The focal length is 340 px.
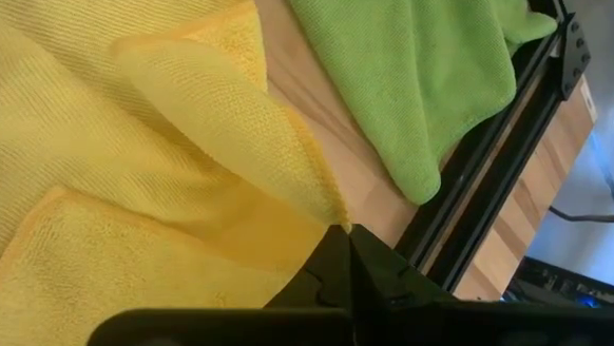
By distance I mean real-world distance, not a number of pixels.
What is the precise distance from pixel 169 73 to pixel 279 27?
0.095 m

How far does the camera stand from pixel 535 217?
1.299 feet

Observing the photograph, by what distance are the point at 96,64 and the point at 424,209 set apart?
0.249m

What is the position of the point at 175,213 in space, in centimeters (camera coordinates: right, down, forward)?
(-7.0, 2.2, 18.1)

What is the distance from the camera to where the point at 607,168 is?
2.394 meters

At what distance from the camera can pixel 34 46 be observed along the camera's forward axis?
14.8 centimetres

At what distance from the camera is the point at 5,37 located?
14.3cm

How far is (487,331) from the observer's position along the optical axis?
35 millimetres

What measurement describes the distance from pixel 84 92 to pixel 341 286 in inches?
6.10

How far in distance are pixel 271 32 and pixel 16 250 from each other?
17.1 cm

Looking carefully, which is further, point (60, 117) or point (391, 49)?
point (391, 49)

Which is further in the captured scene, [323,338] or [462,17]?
[462,17]

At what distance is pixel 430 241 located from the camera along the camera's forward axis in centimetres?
28.0

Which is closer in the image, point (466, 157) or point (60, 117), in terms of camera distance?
point (60, 117)

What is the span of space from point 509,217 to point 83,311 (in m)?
0.387

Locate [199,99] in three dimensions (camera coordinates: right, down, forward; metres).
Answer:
(-0.042, -0.029, 0.134)

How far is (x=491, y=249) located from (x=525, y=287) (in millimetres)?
1739

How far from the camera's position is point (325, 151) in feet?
0.785

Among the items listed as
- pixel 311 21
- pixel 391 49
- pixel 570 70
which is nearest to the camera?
pixel 311 21

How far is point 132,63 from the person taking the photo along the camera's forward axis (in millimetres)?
142

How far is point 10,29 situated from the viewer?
0.144 meters

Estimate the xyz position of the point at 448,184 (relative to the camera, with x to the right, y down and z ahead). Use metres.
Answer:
(0.120, 0.009, 0.287)

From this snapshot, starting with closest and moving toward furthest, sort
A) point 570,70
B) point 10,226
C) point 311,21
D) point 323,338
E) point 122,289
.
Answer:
point 323,338, point 10,226, point 122,289, point 311,21, point 570,70
